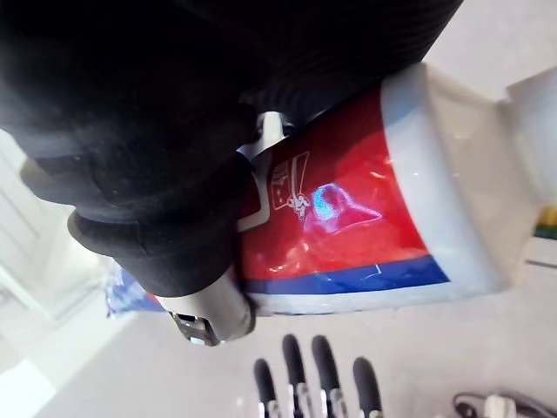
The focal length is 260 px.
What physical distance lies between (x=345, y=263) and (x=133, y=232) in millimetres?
51

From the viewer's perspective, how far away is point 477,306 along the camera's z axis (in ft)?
1.706

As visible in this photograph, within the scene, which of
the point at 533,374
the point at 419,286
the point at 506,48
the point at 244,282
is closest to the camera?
the point at 419,286

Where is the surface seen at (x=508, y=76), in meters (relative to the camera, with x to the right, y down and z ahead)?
(0.290, -0.172, 0.312)

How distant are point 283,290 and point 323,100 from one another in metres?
0.055

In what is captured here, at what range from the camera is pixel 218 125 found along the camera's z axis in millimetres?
53

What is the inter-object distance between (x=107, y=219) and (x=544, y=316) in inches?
26.68

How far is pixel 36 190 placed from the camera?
5.9cm

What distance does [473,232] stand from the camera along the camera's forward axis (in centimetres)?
4.7

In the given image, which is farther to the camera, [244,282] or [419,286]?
[244,282]

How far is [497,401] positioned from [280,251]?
0.841 meters

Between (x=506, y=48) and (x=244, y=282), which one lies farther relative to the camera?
(x=506, y=48)

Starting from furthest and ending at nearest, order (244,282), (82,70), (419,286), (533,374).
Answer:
1. (533,374)
2. (244,282)
3. (419,286)
4. (82,70)

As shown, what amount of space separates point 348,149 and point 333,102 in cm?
2.1

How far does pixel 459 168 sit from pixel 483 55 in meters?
0.399

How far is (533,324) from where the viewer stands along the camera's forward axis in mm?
473

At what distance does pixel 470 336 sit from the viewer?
57.1cm

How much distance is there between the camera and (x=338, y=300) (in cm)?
7.3

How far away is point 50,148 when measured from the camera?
4.8 cm

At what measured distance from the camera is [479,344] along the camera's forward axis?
0.571 meters

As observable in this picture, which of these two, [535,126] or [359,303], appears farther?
[359,303]

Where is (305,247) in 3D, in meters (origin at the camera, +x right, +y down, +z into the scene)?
(0.009, 0.008, 0.069)

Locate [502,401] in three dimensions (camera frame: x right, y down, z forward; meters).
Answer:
(0.539, 0.419, 0.588)
